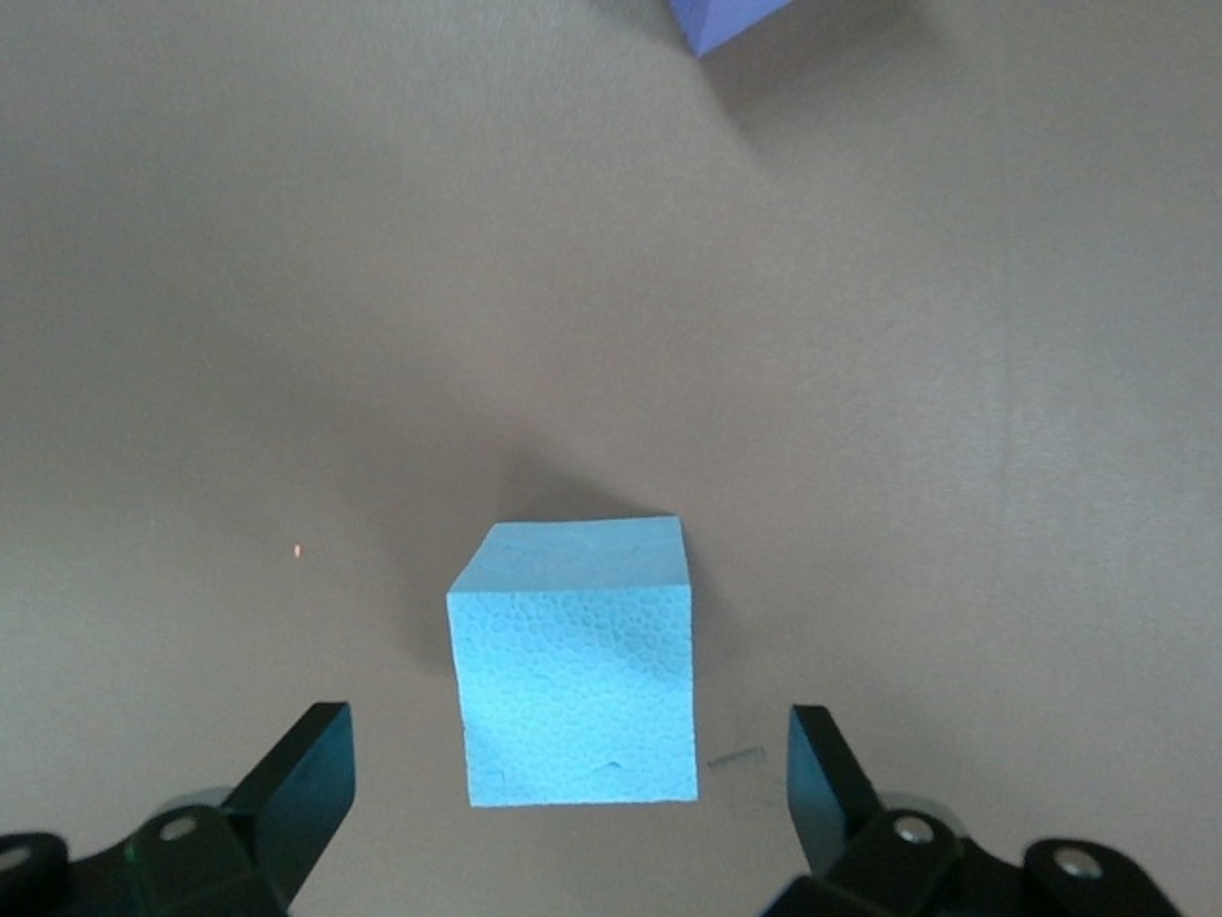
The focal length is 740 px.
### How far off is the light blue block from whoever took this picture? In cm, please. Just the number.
18.0

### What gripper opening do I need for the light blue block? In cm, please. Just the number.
5.8

